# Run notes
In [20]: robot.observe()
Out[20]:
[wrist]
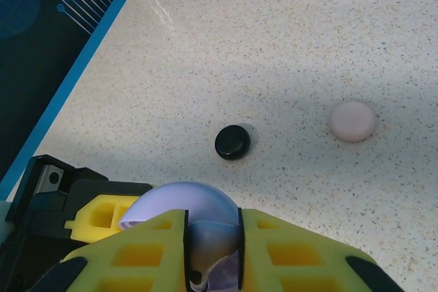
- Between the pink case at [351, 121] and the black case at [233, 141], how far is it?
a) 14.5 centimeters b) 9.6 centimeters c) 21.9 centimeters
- a) 14.5 centimeters
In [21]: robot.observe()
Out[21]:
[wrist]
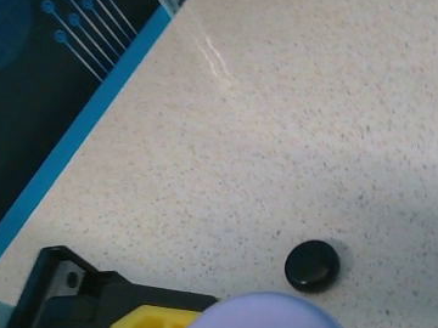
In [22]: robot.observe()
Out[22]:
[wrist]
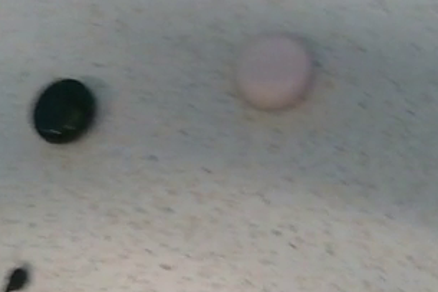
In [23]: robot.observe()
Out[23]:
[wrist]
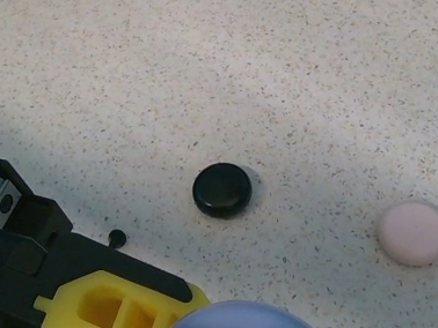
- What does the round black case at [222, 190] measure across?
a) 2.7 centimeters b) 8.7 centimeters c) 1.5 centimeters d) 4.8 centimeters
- d) 4.8 centimeters
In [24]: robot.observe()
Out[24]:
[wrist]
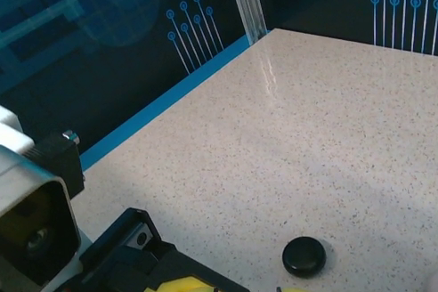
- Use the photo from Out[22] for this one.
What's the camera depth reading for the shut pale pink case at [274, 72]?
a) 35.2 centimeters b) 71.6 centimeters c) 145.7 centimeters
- a) 35.2 centimeters
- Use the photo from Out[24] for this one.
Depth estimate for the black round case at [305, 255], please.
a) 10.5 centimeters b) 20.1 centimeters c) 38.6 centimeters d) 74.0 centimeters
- c) 38.6 centimeters
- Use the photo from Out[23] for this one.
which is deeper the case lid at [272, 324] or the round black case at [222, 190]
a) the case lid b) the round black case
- b) the round black case
